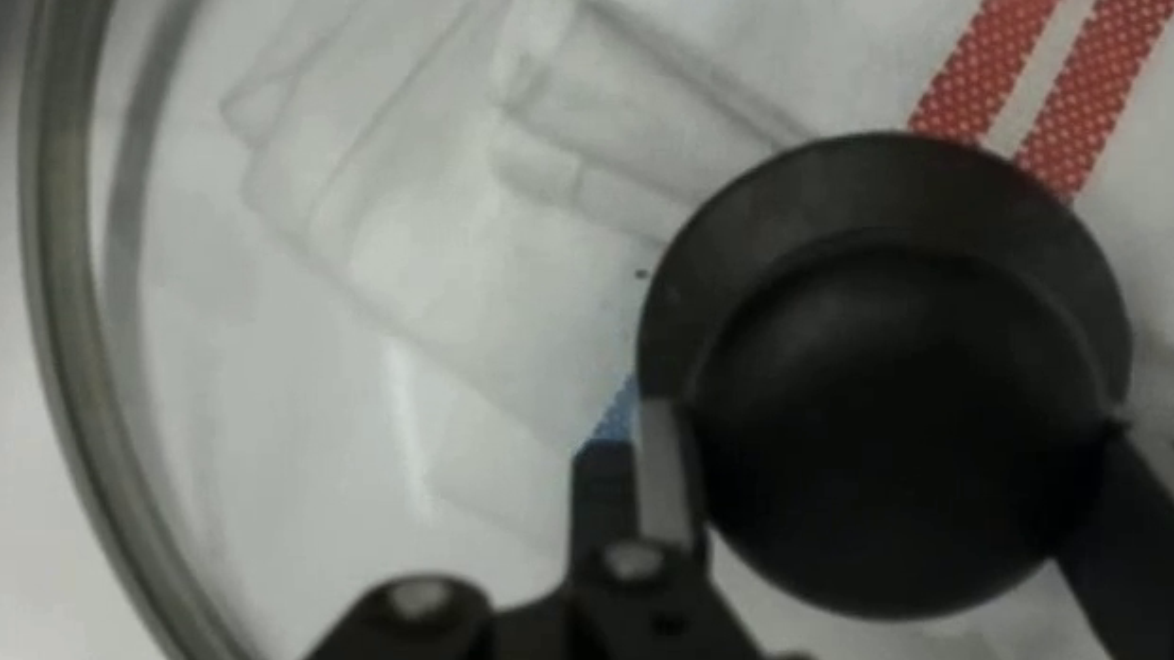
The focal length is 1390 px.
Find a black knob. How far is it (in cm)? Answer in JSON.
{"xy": [906, 295], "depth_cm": 15.5}
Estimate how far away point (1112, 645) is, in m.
0.15
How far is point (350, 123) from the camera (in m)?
0.22
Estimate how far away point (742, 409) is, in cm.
15.8
